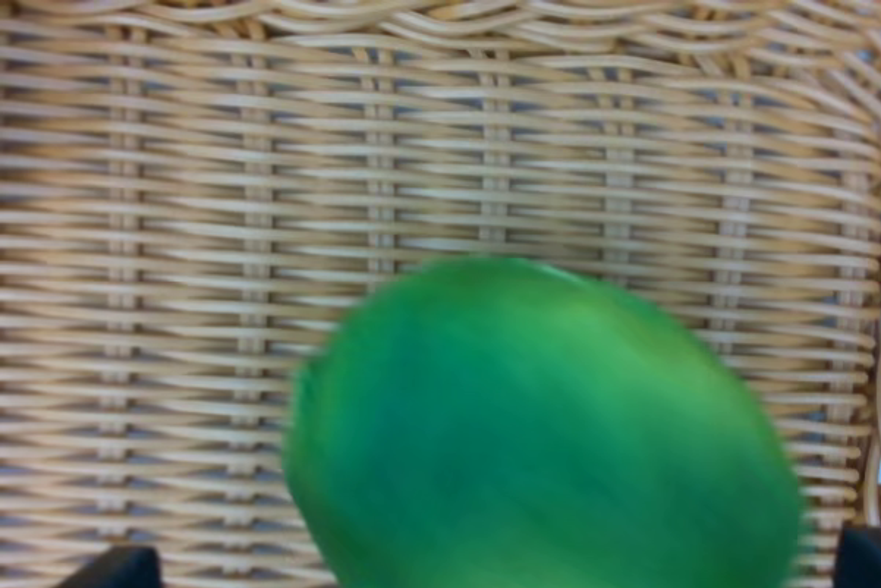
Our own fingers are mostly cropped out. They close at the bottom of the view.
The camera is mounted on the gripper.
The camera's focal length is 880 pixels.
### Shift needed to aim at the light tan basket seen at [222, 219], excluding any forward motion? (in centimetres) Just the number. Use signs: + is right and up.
-5.6, 3.0

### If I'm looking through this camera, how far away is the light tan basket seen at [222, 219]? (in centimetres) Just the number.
18.6

